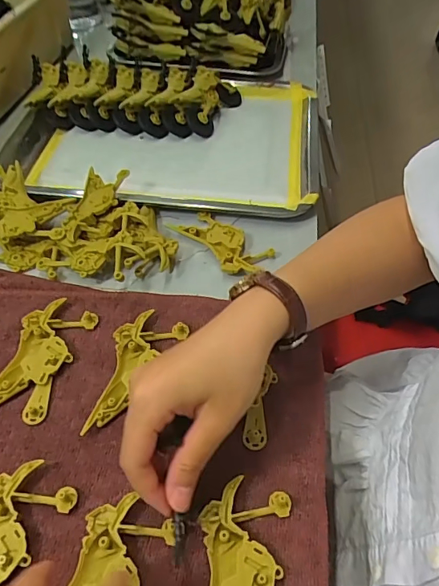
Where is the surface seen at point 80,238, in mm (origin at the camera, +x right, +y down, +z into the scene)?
(-131, -52, 424)

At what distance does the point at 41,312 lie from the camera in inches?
14.39

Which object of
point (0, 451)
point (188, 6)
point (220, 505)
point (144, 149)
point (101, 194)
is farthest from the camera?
point (188, 6)

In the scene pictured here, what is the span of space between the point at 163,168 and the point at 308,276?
26.0 centimetres

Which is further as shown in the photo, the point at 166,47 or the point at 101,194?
the point at 166,47

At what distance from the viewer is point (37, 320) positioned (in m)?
0.36

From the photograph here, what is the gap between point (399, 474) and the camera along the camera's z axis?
0.30m

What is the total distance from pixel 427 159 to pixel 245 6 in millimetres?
412

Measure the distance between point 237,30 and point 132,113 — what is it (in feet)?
0.64

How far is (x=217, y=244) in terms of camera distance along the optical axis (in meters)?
0.43

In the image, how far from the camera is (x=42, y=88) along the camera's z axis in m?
0.54

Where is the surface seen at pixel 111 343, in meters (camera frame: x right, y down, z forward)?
(-0.087, 0.040, 0.359)

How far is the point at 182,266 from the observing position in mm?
421

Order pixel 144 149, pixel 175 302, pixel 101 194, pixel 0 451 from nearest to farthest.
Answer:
pixel 0 451 < pixel 175 302 < pixel 101 194 < pixel 144 149

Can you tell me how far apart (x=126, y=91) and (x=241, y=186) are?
7.54 inches

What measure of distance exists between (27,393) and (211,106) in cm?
39.6

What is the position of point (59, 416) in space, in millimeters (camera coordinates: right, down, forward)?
(-114, 88, 322)

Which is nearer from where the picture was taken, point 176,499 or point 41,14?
point 176,499

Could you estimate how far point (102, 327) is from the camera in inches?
14.49

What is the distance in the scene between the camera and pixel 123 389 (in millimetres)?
329

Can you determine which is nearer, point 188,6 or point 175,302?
point 175,302

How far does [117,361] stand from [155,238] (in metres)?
0.12

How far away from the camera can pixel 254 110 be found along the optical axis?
1.882ft
